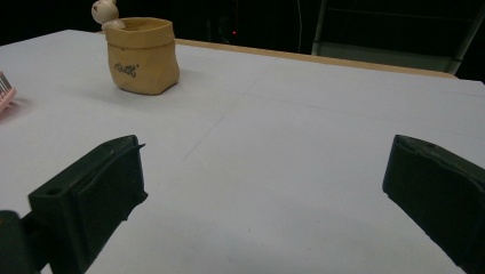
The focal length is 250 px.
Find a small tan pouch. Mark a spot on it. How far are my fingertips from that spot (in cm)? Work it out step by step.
Where the fingertips would meet: at (261, 151), depth ≈ 11.2 cm
Small tan pouch: at (142, 59), depth ≈ 28.2 cm
Ahead = object depth - fingertip depth = 28.2 - 11.2 = 17.0 cm
Right of the fingertips ≈ -12.2 cm
Down from the fingertips ≈ -9.4 cm
Total distance = √(ahead² + right² + down²) = √(17.0² + (-12.2)² + (-9.4)²) = 22.9 cm
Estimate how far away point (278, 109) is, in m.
0.280
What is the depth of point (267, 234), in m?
0.154
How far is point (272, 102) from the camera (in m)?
0.293
